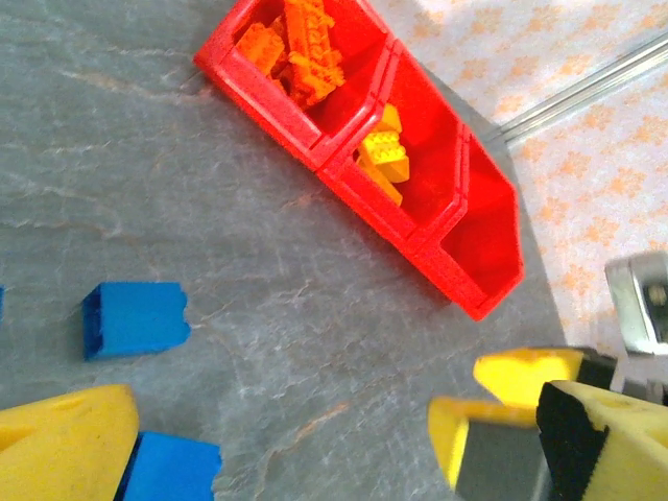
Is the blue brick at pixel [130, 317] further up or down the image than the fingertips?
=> The blue brick at pixel [130, 317] is further up in the image.
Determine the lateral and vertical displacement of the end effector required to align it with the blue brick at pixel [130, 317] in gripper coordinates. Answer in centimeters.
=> You'd move 9.5 cm to the left and 3.9 cm down.
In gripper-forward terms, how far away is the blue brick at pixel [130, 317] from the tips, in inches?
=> Roughly 3.5 in.
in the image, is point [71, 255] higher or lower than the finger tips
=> In the image, point [71, 255] appears higher than the finger tips.
